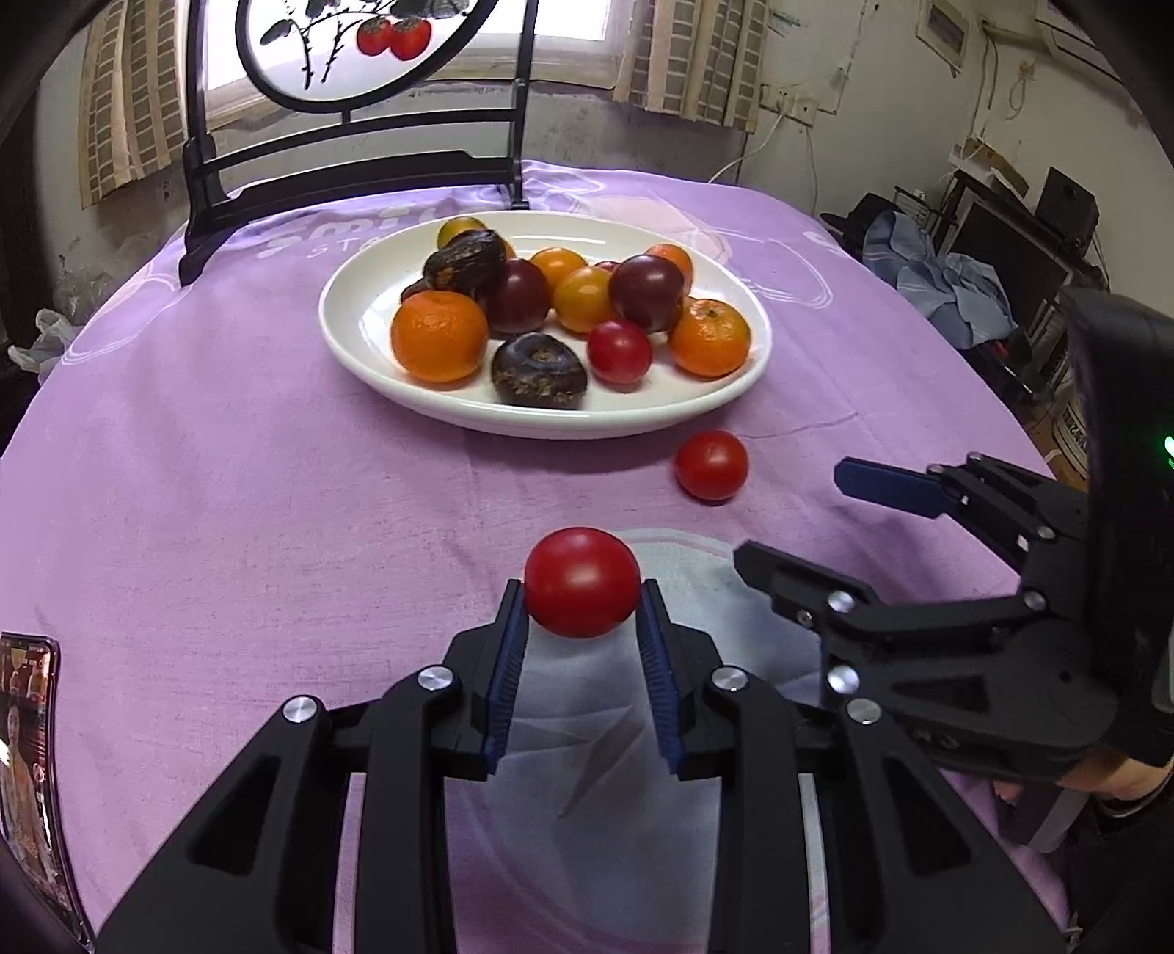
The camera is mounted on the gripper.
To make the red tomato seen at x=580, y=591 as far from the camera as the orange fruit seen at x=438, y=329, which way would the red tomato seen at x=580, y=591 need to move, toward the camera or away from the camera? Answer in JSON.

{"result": "away from the camera"}

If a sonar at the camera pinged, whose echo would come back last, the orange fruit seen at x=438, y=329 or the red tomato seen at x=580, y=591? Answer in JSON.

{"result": "the orange fruit"}

